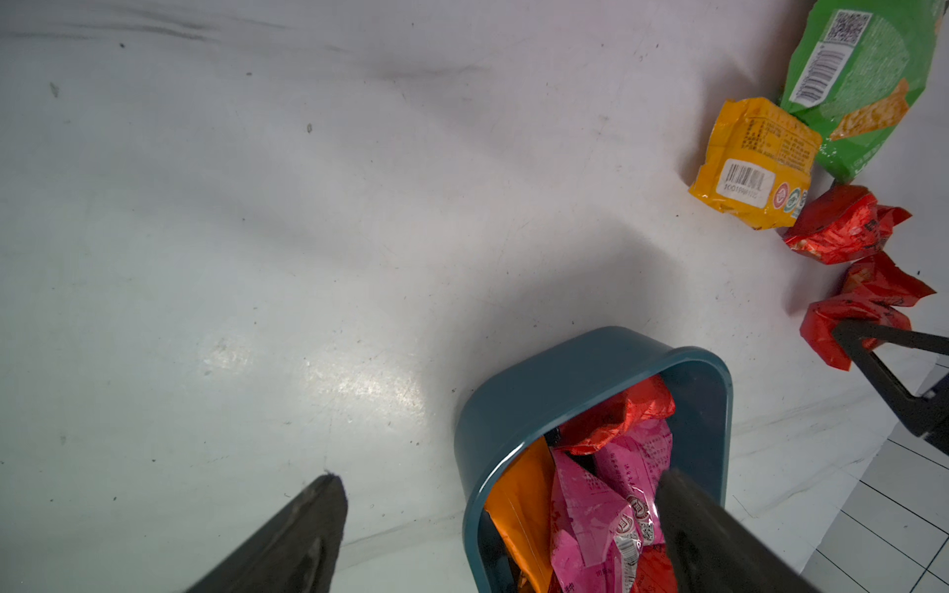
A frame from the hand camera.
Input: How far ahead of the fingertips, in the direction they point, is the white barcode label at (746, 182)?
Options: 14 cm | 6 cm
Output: 14 cm
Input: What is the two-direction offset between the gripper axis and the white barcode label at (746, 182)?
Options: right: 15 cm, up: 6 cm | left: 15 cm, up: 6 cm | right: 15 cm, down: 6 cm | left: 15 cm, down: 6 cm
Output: right: 15 cm, up: 6 cm
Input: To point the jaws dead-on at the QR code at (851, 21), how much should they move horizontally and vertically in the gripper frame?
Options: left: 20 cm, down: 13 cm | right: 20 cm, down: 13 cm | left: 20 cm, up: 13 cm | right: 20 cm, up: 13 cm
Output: right: 20 cm, up: 13 cm
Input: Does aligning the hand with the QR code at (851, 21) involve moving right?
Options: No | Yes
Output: Yes
